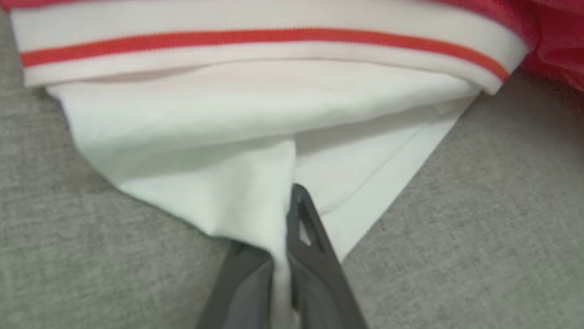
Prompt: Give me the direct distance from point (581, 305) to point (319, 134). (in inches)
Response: Approx. 3.9 in.

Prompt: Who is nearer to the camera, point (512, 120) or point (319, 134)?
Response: Point (319, 134).

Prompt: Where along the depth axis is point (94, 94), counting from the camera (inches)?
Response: Approx. 3.5 in.

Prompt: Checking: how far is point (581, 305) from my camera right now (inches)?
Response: Approx. 4.8 in.

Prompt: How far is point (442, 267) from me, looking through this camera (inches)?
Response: Approx. 4.2 in.

